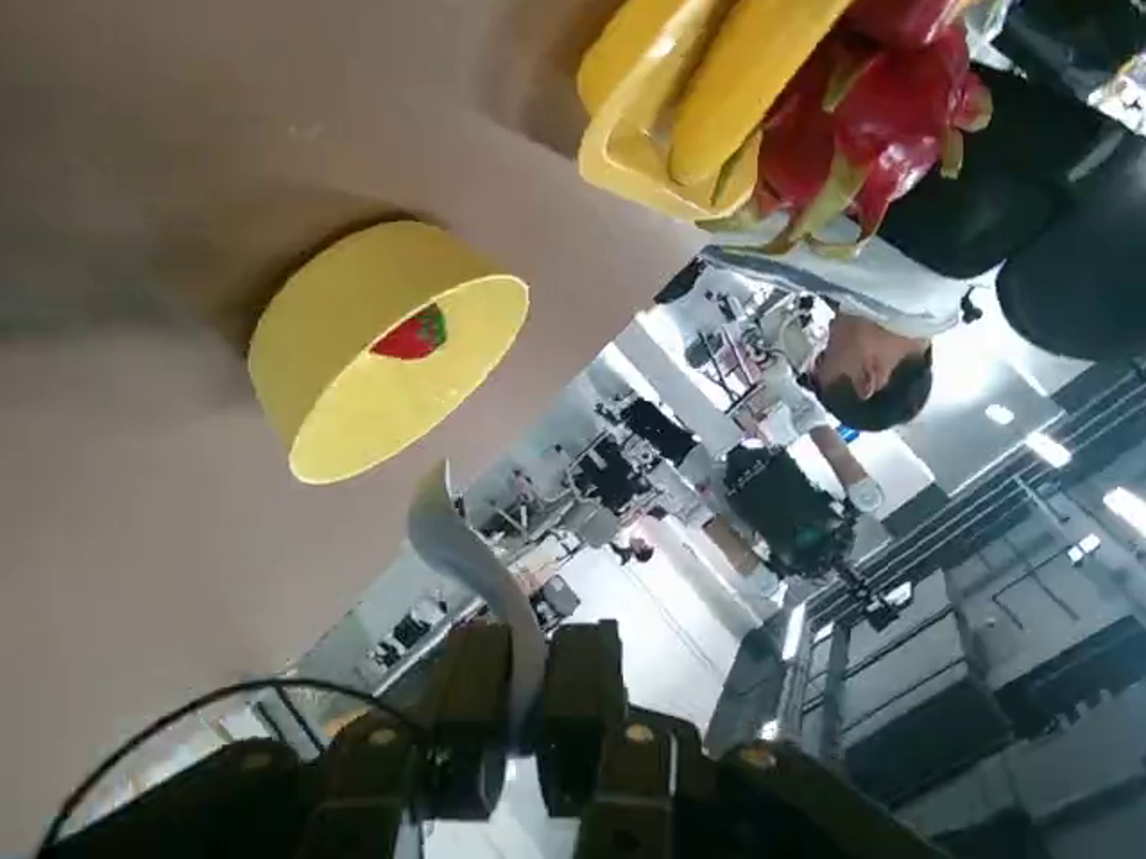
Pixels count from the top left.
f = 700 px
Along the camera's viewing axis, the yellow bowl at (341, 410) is 11.9 inches out.
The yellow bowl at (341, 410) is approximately 3.8 inches in width.
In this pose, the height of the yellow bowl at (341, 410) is 1.9 inches.
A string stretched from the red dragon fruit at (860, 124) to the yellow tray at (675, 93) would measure 3.5 inches.
